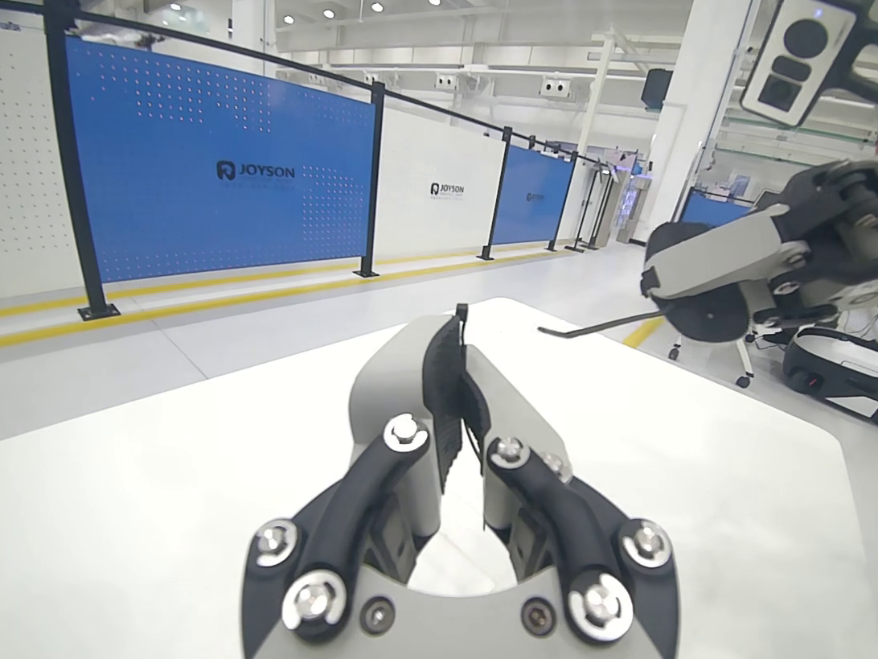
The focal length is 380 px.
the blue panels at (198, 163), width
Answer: 90.6 centimeters
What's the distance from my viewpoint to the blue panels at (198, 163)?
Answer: 167.3 centimeters
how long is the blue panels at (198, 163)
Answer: 138.6 centimeters
